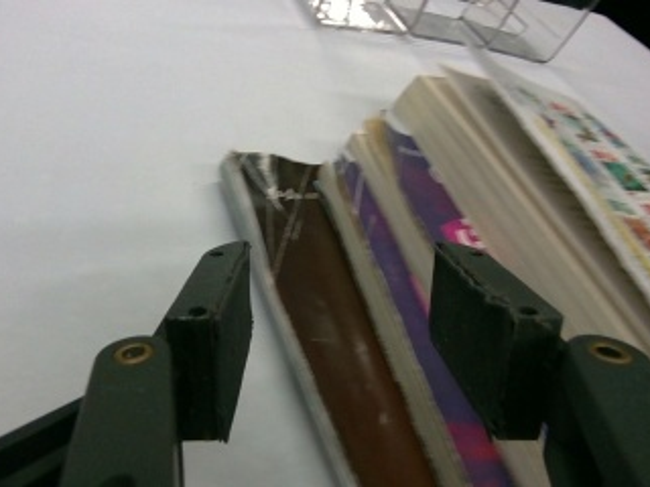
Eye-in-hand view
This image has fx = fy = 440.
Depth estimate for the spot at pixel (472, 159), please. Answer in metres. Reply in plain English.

Looks like 0.179 metres.

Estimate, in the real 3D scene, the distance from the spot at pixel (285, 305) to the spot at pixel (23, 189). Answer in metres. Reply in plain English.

Best guess: 0.102 metres.

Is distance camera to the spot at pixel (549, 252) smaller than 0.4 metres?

Yes

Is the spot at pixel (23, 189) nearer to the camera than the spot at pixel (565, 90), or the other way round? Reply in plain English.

Looks like the spot at pixel (23, 189).

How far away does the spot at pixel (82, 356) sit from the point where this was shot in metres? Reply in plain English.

Close to 0.125 metres.

